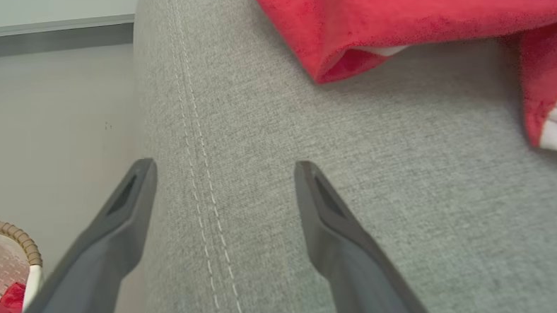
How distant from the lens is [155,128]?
0.639ft

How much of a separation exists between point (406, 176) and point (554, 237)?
4.7cm

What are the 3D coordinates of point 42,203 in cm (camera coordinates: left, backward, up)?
(34.9, -46.1, -7.3)

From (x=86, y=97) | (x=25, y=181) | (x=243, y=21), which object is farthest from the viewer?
(x=86, y=97)

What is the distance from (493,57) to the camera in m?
0.176

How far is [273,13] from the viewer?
170mm

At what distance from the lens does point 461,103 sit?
0.160m

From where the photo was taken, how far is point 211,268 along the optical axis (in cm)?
13.4

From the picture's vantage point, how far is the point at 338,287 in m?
0.080

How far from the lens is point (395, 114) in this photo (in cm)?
15.5

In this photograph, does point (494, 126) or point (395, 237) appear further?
point (494, 126)

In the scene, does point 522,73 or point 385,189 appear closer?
point 385,189

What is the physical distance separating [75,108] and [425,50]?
1.985 ft

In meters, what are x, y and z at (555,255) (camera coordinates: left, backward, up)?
(-0.085, -0.123, -0.031)

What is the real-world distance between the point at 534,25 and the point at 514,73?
1.91 inches

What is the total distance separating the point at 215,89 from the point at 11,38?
812mm

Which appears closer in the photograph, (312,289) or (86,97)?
(312,289)

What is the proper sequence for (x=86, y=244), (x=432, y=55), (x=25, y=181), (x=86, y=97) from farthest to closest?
1. (x=86, y=97)
2. (x=25, y=181)
3. (x=432, y=55)
4. (x=86, y=244)

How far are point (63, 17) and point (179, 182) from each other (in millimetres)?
678

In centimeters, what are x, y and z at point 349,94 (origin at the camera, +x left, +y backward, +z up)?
(-3.1, -16.3, 2.8)

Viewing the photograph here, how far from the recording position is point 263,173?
0.145 meters

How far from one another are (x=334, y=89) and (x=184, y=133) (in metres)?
0.076

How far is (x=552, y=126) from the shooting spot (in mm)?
145
